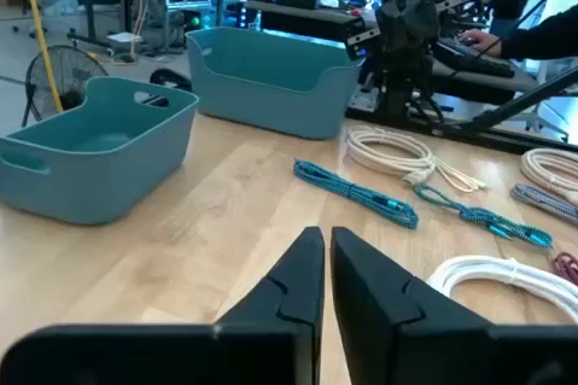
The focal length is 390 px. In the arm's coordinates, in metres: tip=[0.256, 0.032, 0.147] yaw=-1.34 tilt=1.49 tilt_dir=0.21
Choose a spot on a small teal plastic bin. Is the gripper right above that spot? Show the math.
Small teal plastic bin: at (74, 168)
Going straight down, the gripper lands: below the image
Error right in the image ≈ -0.168 m
Error up in the image ≈ 0.189 m
Image right, in the arm's axes = (cos(yaw), sin(yaw)) = (cos(-1.34), sin(-1.34)) = (0.229, -0.973)
Image up, in the arm's axes = (-sin(yaw), cos(yaw)) = (0.973, 0.229)
Move = error right × image right + error up × image up = -0.168 × (0.229, -0.973) + 0.189 × (0.973, 0.229) = (0.145, 0.207) m
New position = tip + move = (0.256, 0.032) + (0.145, 0.207) = (0.401, 0.239) m
Distance to move = √(0.145² + 0.207²) = 0.253 m
Lined up (within 0.02 m)? 0.253 ≥ 0.02, so no
